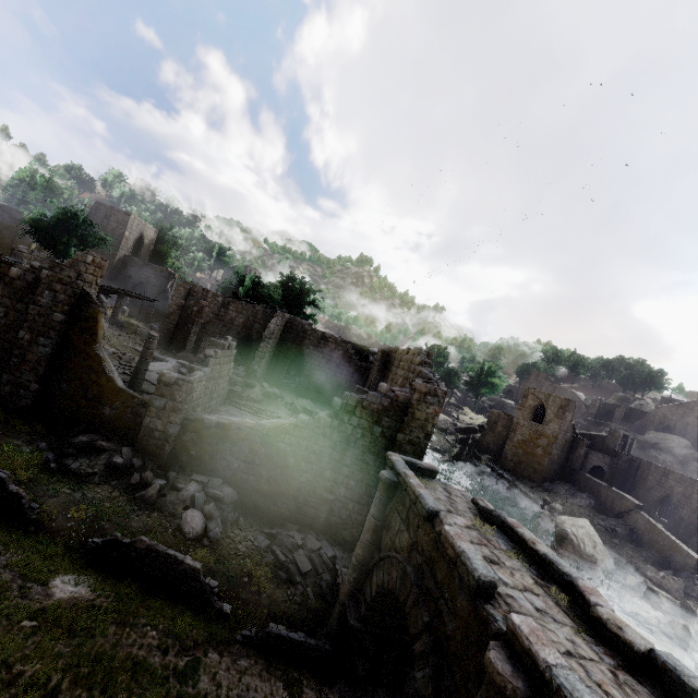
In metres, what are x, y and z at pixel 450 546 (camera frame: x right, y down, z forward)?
(1.78, 3.45, 6.09)

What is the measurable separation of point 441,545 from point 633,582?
33052 mm

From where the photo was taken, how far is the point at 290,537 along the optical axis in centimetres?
1332

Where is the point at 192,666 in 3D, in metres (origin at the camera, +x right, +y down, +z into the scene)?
(-3.34, 6.79, 7.46)

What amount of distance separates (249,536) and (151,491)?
3803mm

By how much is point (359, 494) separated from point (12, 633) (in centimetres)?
1041

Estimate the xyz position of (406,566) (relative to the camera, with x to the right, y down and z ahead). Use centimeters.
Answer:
(118, 448, 718)

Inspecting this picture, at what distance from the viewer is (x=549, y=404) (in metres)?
45.2

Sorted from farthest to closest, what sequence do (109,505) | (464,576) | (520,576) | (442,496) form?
1. (109,505)
2. (442,496)
3. (520,576)
4. (464,576)

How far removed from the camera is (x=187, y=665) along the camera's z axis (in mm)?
7426

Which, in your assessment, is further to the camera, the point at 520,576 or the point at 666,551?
the point at 666,551

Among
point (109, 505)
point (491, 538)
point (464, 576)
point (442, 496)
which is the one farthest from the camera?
point (109, 505)

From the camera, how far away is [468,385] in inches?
3091

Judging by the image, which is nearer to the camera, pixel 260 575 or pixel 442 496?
pixel 442 496

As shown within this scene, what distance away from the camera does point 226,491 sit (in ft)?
44.5

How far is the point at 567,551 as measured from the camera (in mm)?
27875

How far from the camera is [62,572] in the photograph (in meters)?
8.10

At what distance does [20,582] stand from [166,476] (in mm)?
5842

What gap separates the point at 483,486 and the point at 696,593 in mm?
18340

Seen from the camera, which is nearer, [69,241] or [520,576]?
[520,576]

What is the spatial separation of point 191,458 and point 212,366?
4365mm

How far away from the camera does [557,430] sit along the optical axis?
1709 inches

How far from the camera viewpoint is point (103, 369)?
1395 cm
